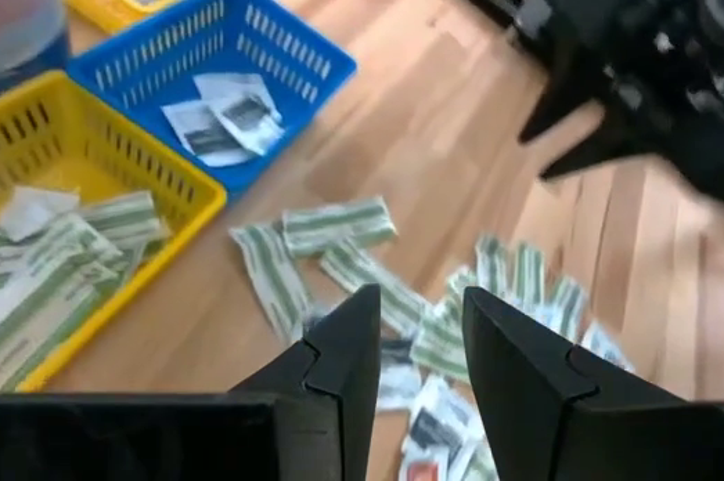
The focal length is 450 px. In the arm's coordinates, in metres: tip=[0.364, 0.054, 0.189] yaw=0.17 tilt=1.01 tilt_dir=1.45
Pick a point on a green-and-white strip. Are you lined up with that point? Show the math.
Green-and-white strip: at (355, 220)
Where the gripper would land if lowered vertically: (266, 440)
Error right in the image ≈ 0.042 m
Error up in the image ≈ 0.153 m
Image right, in the arm's axes = (cos(yaw), sin(yaw)) = (cos(0.17), sin(0.17)) = (0.986, 0.169)
Image up, in the arm's axes = (-sin(yaw), cos(yaw)) = (-0.169, 0.986)
Move = error right × image right + error up × image up = 0.042 × (0.986, 0.169) + 0.153 × (-0.169, 0.986) = (0.016, 0.158) m
Goal = tip + move = (0.364, 0.054) + (0.016, 0.158) = (0.380, 0.212) m
Length of the move = √(0.016² + 0.158²) = 0.159 m
Lined up (within 0.02 m)? 0.159 ≥ 0.02, so no
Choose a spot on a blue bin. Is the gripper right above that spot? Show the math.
Blue bin: at (224, 32)
Where the gripper would land if lowered vertically: (266, 440)
Error right in the image ≈ -0.083 m
Error up in the image ≈ 0.280 m
Image right, in the arm's axes = (cos(yaw), sin(yaw)) = (cos(0.17), sin(0.17)) = (0.986, 0.169)
Image up, in the arm's axes = (-sin(yaw), cos(yaw)) = (-0.169, 0.986)
Move = error right × image right + error up × image up = -0.083 × (0.986, 0.169) + 0.280 × (-0.169, 0.986) = (-0.129, 0.262) m
Goal = tip + move = (0.364, 0.054) + (-0.129, 0.262) = (0.235, 0.316) m
Length of the move = √((-0.129)² + 0.262²) = 0.292 m
Lined up (within 0.02 m)? 0.292 ≥ 0.02, so no
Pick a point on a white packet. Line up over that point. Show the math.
White packet: at (206, 140)
Where the gripper would land if lowered vertically: (266, 440)
Error right in the image ≈ -0.072 m
Error up in the image ≈ 0.182 m
Image right, in the arm's axes = (cos(yaw), sin(yaw)) = (cos(0.17), sin(0.17)) = (0.986, 0.169)
Image up, in the arm's axes = (-sin(yaw), cos(yaw)) = (-0.169, 0.986)
Move = error right × image right + error up × image up = -0.072 × (0.986, 0.169) + 0.182 × (-0.169, 0.986) = (-0.102, 0.167) m
Goal = tip + move = (0.364, 0.054) + (-0.102, 0.167) = (0.262, 0.221) m
Length of the move = √((-0.102)² + 0.167²) = 0.196 m
Lined up to begin with (within 0.02 m)? 0.196 ≥ 0.02, so no
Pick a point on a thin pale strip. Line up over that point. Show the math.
Thin pale strip: at (489, 246)
Where the gripper would land if lowered vertically: (266, 440)
Error right in the image ≈ 0.162 m
Error up in the image ≈ 0.161 m
Image right, in the arm's axes = (cos(yaw), sin(yaw)) = (cos(0.17), sin(0.17)) = (0.986, 0.169)
Image up, in the arm's axes = (-sin(yaw), cos(yaw)) = (-0.169, 0.986)
Move = error right × image right + error up × image up = 0.162 × (0.986, 0.169) + 0.161 × (-0.169, 0.986) = (0.133, 0.186) m
Goal = tip + move = (0.364, 0.054) + (0.133, 0.186) = (0.497, 0.240) m
Length of the move = √(0.133² + 0.186²) = 0.229 m
Lined up to begin with (within 0.02 m)? 0.229 ≥ 0.02, so no
